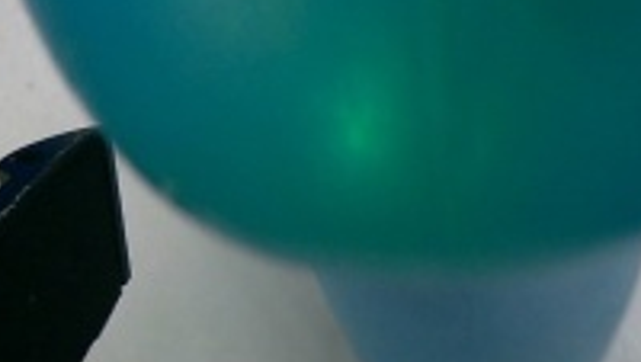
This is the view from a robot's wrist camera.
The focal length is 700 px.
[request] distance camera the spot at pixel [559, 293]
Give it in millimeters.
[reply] Around 166mm.
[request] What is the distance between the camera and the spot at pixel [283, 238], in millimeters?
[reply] Around 187mm.
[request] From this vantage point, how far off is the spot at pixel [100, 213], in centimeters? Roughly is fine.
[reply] Around 10cm.
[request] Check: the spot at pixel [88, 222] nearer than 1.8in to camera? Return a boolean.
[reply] False
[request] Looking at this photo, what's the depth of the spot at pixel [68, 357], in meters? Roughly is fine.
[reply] Around 0.09m.
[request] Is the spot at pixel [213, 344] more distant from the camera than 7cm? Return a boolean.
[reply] True
